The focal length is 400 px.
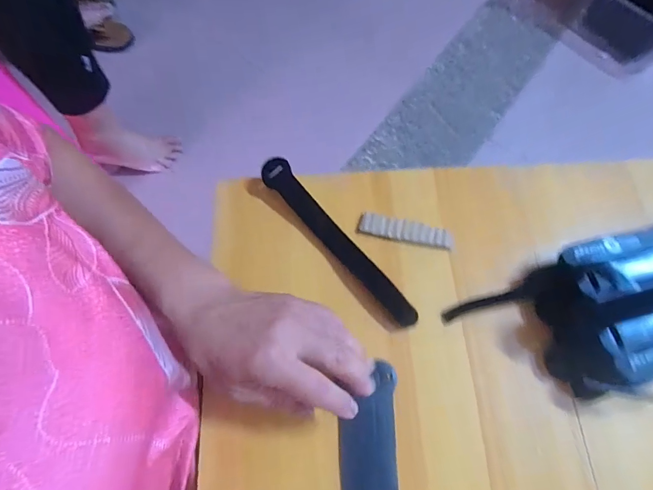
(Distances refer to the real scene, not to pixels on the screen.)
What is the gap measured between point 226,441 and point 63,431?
0.133m

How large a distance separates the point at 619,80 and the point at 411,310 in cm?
117.4

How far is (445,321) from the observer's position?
13.24 inches

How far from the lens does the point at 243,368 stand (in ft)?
0.825

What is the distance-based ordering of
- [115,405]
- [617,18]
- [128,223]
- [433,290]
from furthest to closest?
[617,18] → [433,290] → [128,223] → [115,405]

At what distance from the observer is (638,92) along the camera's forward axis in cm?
110.1

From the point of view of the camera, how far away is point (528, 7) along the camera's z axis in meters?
1.096

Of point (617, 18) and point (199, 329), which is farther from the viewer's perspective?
point (617, 18)

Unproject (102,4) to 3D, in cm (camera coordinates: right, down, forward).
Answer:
(-61.0, -65.6, 111.1)

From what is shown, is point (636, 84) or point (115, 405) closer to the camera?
point (115, 405)

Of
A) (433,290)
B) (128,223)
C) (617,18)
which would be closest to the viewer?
(128,223)

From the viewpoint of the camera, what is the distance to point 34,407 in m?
0.186

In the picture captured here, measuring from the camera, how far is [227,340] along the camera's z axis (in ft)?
0.846

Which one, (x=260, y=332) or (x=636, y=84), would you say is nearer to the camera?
(x=260, y=332)

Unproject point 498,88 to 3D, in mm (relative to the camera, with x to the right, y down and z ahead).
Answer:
(449, -405, 1020)

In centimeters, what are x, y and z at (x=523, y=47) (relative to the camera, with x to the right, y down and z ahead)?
(53.2, -53.3, 105.3)

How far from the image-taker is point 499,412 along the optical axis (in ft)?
1.066

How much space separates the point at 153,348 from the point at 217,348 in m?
0.039

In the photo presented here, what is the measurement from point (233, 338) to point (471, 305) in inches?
7.79

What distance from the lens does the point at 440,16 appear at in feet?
4.934

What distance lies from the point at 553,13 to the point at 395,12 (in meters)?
0.580

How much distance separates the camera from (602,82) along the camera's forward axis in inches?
42.52

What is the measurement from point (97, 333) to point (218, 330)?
0.240ft
